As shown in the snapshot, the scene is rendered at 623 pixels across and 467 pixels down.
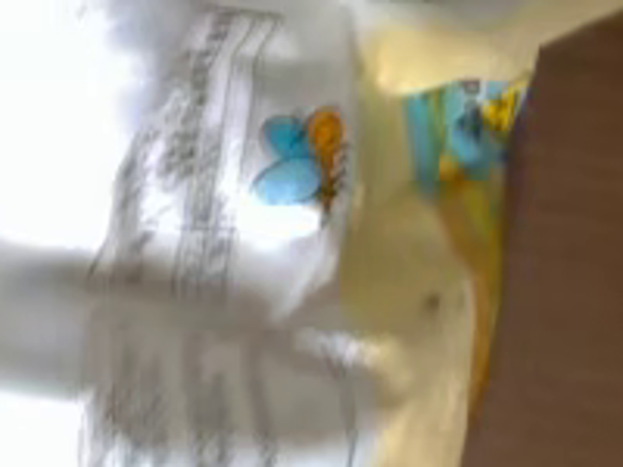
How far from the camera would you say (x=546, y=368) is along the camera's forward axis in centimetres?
18.6

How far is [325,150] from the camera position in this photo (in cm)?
13.8

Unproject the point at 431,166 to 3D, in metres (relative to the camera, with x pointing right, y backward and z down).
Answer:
(0.017, -0.150, -0.010)

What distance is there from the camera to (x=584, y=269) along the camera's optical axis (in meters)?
0.179

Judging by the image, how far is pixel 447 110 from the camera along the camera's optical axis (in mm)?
149

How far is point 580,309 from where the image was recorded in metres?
0.182

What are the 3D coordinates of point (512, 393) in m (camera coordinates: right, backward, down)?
(0.035, -0.187, 0.029)

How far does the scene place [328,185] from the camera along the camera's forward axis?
0.457 ft

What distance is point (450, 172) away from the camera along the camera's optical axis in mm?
152

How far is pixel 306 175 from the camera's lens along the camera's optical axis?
0.138 meters

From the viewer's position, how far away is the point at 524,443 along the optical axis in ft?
0.627

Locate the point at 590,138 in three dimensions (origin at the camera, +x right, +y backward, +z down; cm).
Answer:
(4.4, -17.1, -1.5)
